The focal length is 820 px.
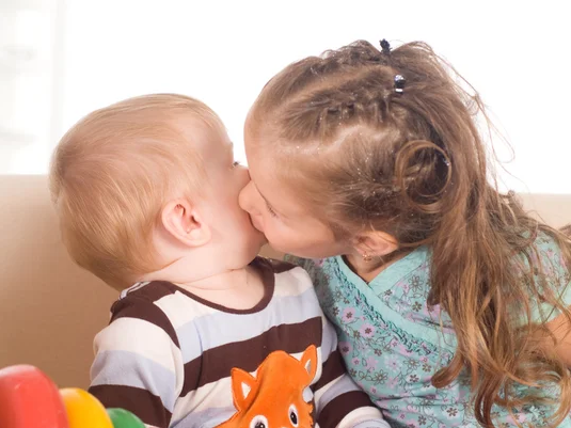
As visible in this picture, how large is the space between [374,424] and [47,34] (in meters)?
2.24

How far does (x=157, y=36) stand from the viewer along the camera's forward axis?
2580 millimetres

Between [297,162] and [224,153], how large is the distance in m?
0.14

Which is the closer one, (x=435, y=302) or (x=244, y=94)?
(x=435, y=302)

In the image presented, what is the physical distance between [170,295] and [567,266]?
0.44 metres

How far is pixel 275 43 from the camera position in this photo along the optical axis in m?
2.45

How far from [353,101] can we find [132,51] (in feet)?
6.50

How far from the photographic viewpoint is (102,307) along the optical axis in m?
1.09

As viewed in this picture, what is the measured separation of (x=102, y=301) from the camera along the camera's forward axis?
42.7 inches

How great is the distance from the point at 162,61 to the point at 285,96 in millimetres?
1849

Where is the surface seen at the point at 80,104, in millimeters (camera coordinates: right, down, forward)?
(-682, -366, 2735)

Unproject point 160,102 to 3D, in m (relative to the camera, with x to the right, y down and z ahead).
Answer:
(-0.13, -0.12, 0.88)

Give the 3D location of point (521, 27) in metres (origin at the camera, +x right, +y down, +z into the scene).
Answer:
(0.65, -0.52, 2.30)

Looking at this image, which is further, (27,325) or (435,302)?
(27,325)

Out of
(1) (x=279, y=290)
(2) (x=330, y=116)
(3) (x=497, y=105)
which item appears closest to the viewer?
(2) (x=330, y=116)

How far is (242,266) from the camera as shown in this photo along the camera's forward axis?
0.90 metres

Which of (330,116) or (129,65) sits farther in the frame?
(129,65)

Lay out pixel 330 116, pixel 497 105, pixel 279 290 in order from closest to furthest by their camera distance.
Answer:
pixel 330 116 → pixel 279 290 → pixel 497 105

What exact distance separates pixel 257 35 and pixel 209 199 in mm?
1691

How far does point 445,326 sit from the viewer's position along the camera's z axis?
0.90 meters

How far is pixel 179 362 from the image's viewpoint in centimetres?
79

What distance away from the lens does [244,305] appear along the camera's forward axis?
0.88m

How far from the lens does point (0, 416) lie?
49 cm
